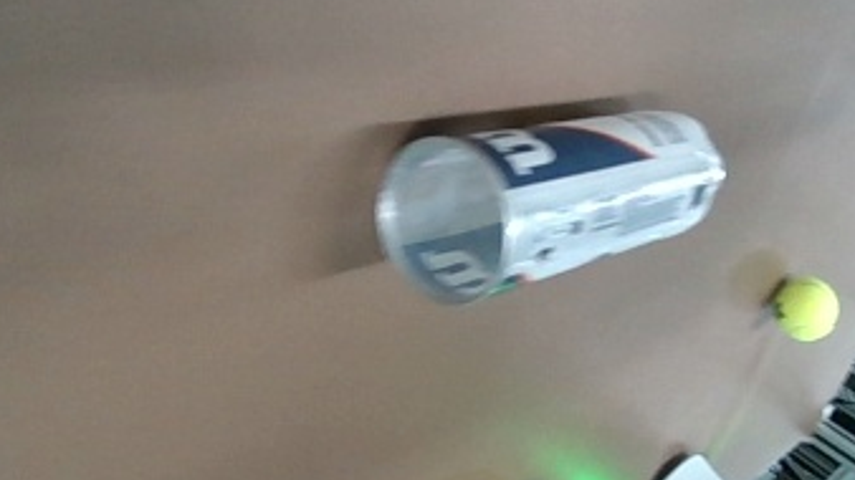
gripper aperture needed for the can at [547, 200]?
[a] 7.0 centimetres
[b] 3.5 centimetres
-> a
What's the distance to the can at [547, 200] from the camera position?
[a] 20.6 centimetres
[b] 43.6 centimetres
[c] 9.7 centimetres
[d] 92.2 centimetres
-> b
